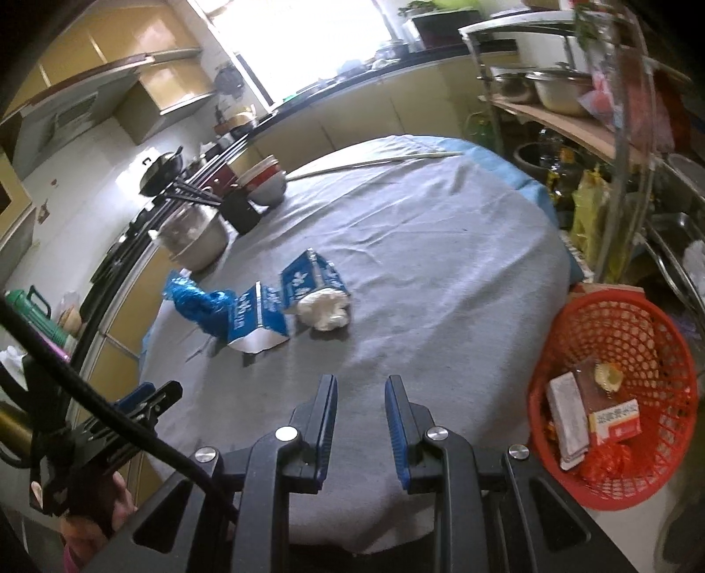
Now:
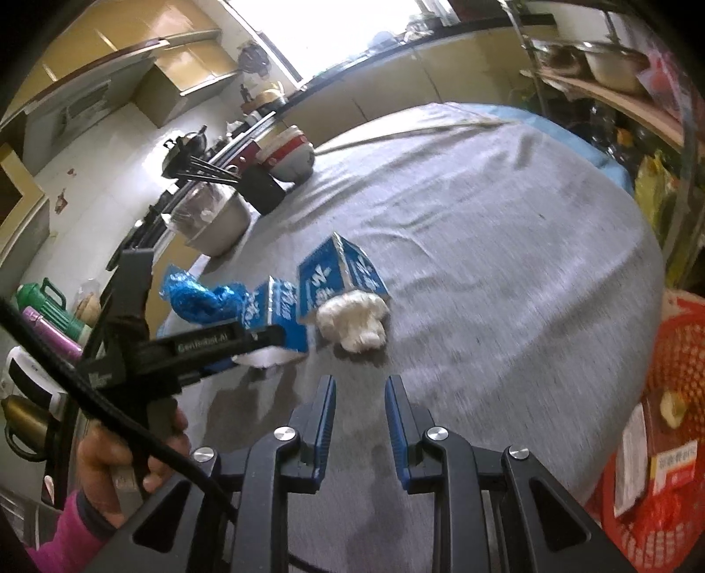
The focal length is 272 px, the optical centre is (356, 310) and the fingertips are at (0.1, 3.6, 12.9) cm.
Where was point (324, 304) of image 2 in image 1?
[303, 298]
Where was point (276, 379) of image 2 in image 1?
[264, 361]
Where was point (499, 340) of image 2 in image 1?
[427, 315]
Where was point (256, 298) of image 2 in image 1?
[246, 298]
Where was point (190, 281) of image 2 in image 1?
[190, 285]
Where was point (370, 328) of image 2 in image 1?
[337, 313]
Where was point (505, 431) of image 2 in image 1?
[433, 373]
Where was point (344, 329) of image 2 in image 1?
[317, 314]
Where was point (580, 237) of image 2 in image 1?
[492, 242]
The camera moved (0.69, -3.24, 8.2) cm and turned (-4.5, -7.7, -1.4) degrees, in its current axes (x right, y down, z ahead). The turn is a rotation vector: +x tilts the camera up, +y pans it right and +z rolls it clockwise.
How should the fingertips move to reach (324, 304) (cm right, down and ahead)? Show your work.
In image 1: (303, 298)
Lens distortion: small
Without the rotation = (303, 298) rotated by (4.5, 7.7, 1.4) degrees = (341, 276)
Parallax in y = 276 - 304 = -28 px
Pixels from centre = 276 - 310 = -34 px
Depth = (focal length * move down - pixels from centre * move ahead) / parallax = (272 * (-3.24) - (-34) * 8.2) / (-28) = (-881.28 - (-278.8)) / (-28) = -602.48 / (-28) = 21.5 cm
Right of the camera = (x - centre x) * depth / focal length = (324 - 356) * 21.5 / 272 = -2.5 cm
Down from the camera = (y - centre y) * depth / focal length = (304 - 310) * 21.5 / 272 = -0.5 cm
Offset = (right, down, depth) - fingertips = (-2.5, -0.5, 21.5) - (0.1, 3.6, 12.9) = (-2.6, -4.1, 8.6) cm
Would the fingertips close on that exact spot? no
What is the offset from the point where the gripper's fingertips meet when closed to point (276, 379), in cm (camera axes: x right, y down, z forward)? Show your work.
In image 1: (264, 361)
Lens distortion: small
Without the rotation = (264, 361) rotated by (4.5, 7.7, 1.4) degrees = (303, 336)
Parallax in y = 336 - 379 = -43 px
Pixels from centre = 336 - 310 = 26 px
Depth = (focal length * move down - pixels from centre * move ahead) / parallax = (272 * (-3.24) - 26 * 8.2) / (-43) = (-881.28 - 213.2) / (-43) = -1094.48 / (-43) = 25.5 cm
Right of the camera ~ -8.0 cm
Down from the camera ~ 6.8 cm
Offset = (right, down, depth) - fingertips = (-8.0, 6.8, 25.5) - (0.1, 3.6, 12.9) = (-8.1, 3.2, 12.6) cm
Would the fingertips close on that exact spot? no
